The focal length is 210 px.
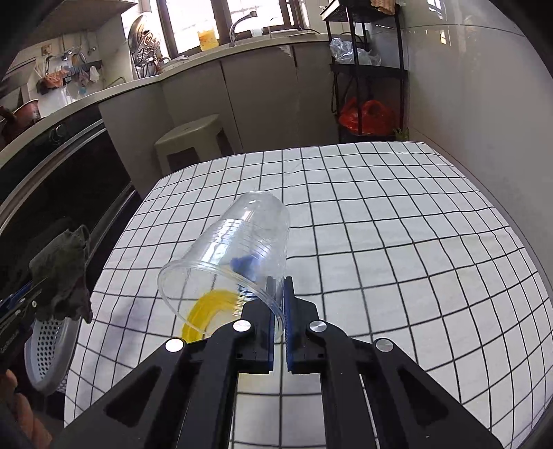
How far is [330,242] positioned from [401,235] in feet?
0.296

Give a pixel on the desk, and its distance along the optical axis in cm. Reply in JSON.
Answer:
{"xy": [414, 241], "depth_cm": 21.5}

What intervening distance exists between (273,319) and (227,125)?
1.139 m

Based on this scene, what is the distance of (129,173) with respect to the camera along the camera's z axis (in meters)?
0.663

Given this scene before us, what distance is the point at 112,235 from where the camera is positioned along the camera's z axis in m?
0.579

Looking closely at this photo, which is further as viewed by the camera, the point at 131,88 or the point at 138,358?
the point at 131,88

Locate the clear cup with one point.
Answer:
(227,262)

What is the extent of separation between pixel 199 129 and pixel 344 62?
0.613 m

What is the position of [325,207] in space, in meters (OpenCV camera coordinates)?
(0.065, -0.039, 0.283)

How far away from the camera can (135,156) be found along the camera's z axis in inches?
27.29

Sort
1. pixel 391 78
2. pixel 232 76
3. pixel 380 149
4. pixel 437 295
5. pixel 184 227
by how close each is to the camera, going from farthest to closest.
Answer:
pixel 232 76 > pixel 391 78 > pixel 380 149 > pixel 184 227 > pixel 437 295

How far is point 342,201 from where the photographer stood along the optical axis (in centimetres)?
28.6

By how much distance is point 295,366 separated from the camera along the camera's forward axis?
66mm

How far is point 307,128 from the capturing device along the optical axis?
3.291 feet

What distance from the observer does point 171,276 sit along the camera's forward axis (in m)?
0.114

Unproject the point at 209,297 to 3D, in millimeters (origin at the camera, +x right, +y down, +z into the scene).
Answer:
(-45, 40, 131)

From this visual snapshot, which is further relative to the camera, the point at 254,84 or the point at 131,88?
the point at 254,84

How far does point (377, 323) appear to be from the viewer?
16.3 centimetres

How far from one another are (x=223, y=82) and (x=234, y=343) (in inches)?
44.73
